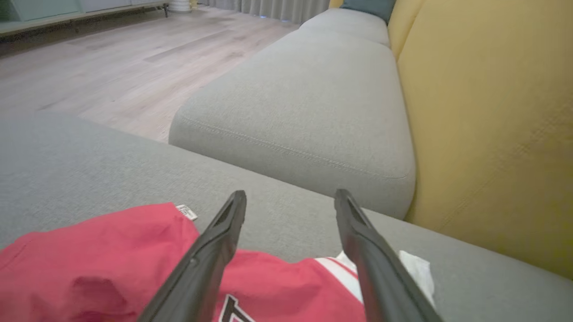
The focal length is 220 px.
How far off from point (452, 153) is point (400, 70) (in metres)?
0.750

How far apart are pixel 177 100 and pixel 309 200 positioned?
113.3cm

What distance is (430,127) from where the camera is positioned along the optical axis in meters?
0.497

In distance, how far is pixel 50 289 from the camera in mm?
130

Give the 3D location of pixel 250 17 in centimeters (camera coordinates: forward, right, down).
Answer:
(290.6, -49.2, -216.4)

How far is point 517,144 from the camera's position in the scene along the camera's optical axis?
278 mm

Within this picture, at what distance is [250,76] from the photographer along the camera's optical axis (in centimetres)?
59.0

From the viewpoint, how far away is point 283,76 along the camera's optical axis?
59.9cm

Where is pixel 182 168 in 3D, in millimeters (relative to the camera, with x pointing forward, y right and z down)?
(310, -147, -14)

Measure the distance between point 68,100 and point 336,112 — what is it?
1.323 metres

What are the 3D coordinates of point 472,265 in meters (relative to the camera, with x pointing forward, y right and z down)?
(0.261, 0.227, 0.107)

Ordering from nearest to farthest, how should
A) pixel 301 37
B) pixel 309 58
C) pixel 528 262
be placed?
1. pixel 528 262
2. pixel 309 58
3. pixel 301 37

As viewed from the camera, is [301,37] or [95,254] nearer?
[95,254]

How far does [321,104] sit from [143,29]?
2380 mm

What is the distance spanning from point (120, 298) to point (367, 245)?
164mm

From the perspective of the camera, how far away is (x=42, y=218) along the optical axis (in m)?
0.220

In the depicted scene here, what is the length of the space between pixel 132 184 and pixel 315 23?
143.2cm

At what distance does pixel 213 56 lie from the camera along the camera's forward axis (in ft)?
5.505

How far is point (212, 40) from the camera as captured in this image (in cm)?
197.4

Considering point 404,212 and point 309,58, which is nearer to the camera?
point 404,212

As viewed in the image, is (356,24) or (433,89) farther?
(356,24)

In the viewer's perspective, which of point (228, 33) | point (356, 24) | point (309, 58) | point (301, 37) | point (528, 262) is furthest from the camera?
point (228, 33)

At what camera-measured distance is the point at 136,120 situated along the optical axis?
38.90 inches
